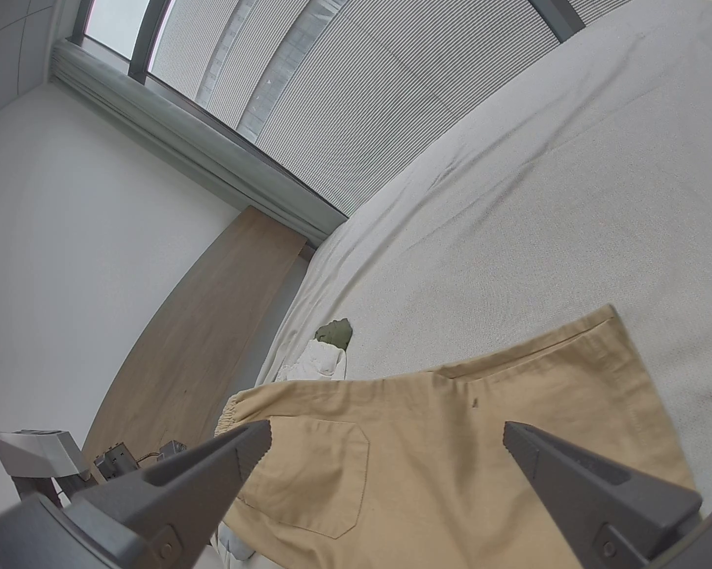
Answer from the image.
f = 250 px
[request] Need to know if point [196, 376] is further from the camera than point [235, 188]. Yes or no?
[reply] no
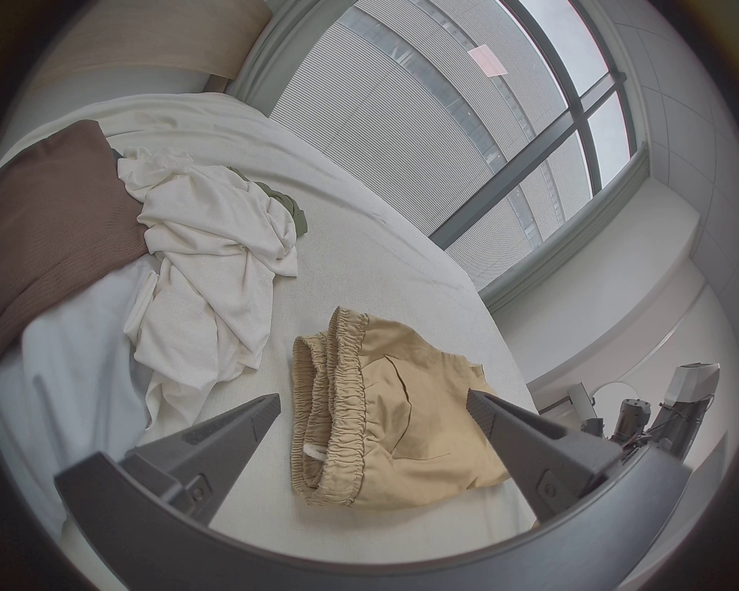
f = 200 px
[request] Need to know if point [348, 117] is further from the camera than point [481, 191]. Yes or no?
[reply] no
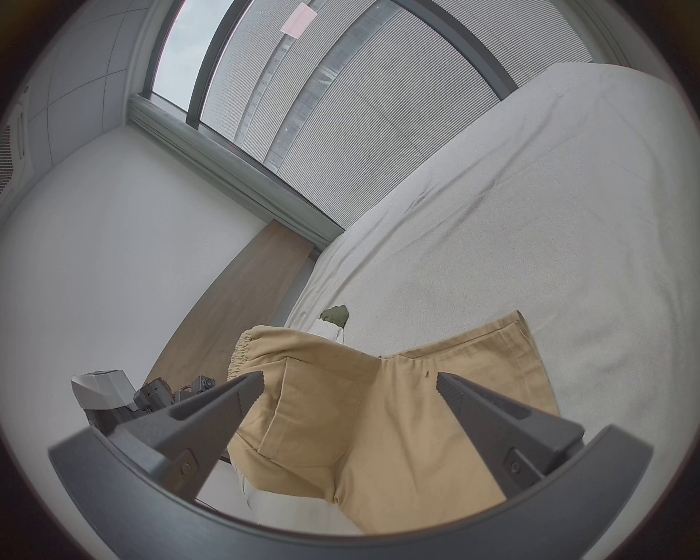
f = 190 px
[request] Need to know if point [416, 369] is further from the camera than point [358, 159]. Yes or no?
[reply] no
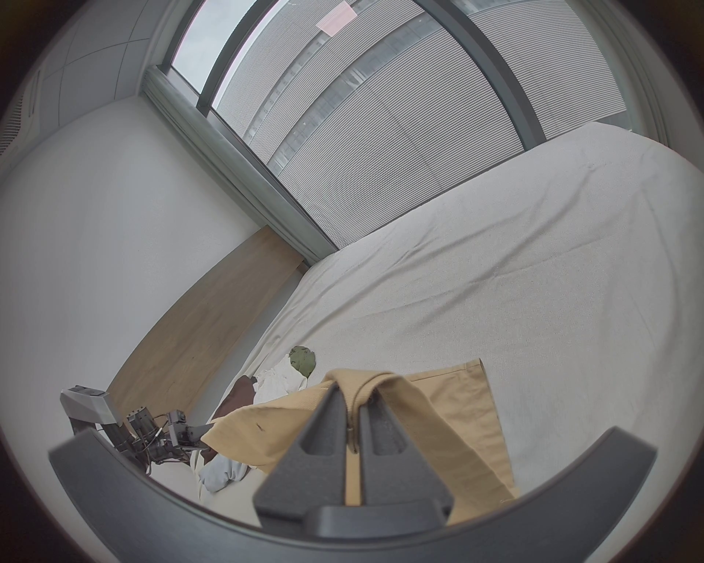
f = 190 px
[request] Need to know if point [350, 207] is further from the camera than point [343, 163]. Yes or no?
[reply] yes
